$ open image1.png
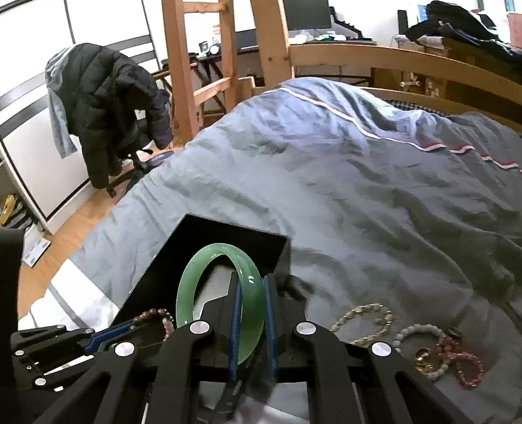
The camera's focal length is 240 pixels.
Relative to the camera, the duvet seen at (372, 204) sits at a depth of 11.7 in.
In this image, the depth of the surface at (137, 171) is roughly 58.8 in.
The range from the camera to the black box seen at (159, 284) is 8.8 in.
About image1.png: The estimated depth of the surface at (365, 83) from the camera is 59.8 in.
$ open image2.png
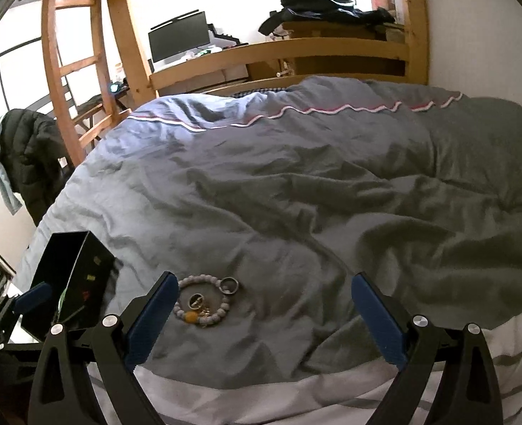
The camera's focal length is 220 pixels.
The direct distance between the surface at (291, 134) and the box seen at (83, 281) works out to 15.9 in.
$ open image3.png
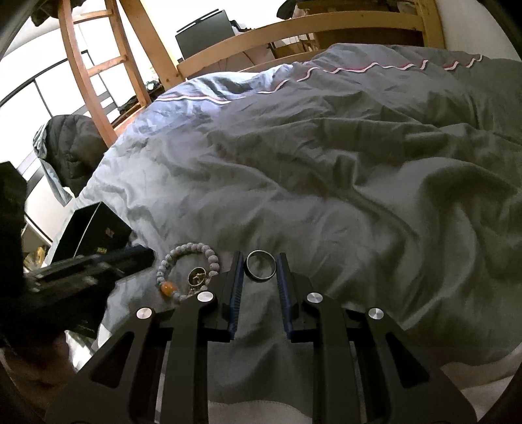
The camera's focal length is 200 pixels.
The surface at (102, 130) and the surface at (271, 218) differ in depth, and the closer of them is the surface at (271, 218).
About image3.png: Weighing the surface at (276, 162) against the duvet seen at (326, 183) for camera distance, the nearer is the duvet seen at (326, 183).
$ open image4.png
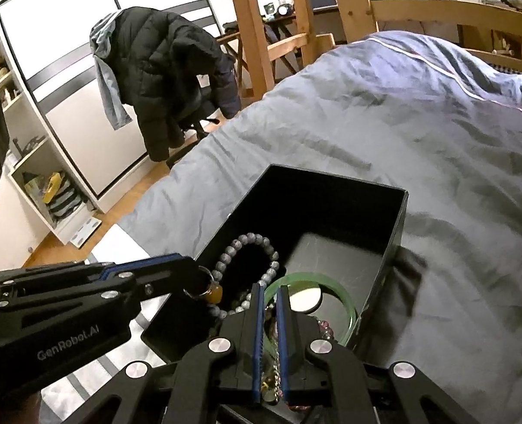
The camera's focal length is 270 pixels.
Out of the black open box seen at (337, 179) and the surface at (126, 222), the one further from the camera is the surface at (126, 222).
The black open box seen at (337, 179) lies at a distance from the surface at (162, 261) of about 5.3 in.
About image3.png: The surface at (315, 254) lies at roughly 5.3 in from the camera.
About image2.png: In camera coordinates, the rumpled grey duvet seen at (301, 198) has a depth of 10.6 in.
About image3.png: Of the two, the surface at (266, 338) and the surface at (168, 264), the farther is the surface at (168, 264).
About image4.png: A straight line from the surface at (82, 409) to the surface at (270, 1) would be 94.7 in long.
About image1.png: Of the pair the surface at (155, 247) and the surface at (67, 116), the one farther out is the surface at (67, 116).
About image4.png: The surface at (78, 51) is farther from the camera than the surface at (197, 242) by 41.4 in.
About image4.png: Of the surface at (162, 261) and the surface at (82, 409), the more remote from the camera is the surface at (162, 261).
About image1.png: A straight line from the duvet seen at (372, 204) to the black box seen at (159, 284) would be 10.7 in long.
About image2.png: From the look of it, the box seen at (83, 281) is 8.1 in from the camera.
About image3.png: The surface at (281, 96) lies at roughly 12.4 in from the camera.
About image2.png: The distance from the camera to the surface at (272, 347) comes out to 6.6 in.
